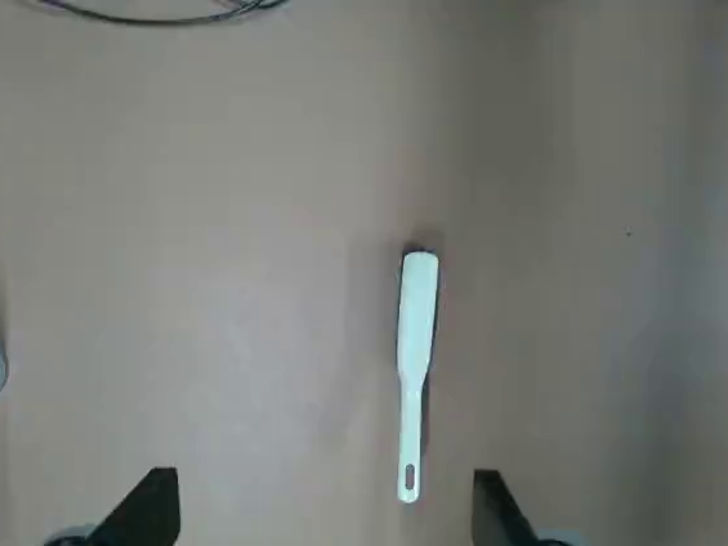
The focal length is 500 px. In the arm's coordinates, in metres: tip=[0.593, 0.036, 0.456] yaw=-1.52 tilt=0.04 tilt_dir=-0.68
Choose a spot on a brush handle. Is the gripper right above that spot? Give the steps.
Brush handle: pixel (409, 477)
Where the gripper would land: (345, 320)
Offset right in the image ≈ 0.069 m
Offset up in the image ≈ -0.163 m
Image right, in the arm's axes = (cos(yaw), sin(yaw)) = (cos(-1.52), sin(-1.52)) = (0.051, -0.999)
Image up, in the arm's axes = (-sin(yaw), cos(yaw)) = (0.999, 0.051)
Move = offset right × image right + offset up × image up = 0.069 × (0.051, -0.999) + (-0.163) × (0.999, 0.051) = (-0.159, -0.077) m
Target = tip + move = (0.593, 0.036) + (-0.159, -0.077) = (0.434, -0.041) m
Distance to move = √((-0.159)² + (-0.077)²) = 0.177 m
Lined up (within 0.02 m)? 0.177 ≥ 0.02, so no
